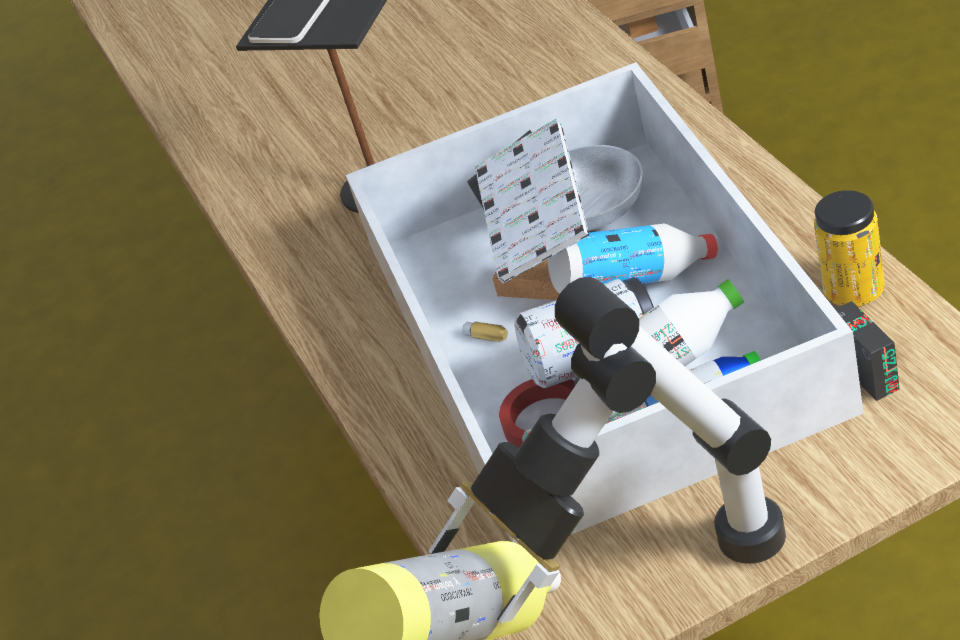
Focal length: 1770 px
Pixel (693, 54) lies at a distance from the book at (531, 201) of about three feet.
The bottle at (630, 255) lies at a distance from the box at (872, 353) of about one foot.
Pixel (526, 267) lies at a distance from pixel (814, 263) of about one foot.
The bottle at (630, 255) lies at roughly seven feet from the camera.
